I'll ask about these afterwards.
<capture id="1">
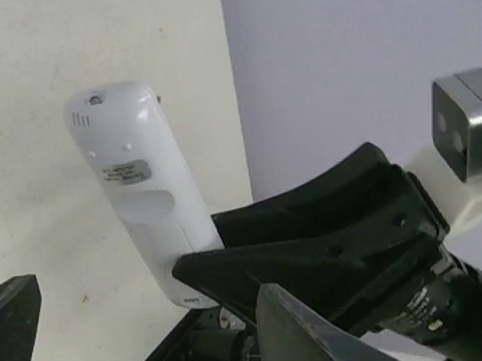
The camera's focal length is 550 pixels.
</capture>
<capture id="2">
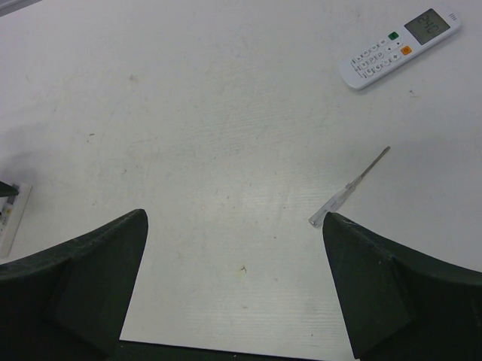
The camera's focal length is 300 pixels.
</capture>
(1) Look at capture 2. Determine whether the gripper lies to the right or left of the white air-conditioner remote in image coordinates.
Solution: Left.
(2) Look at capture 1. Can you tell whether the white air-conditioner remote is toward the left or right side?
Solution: Left.
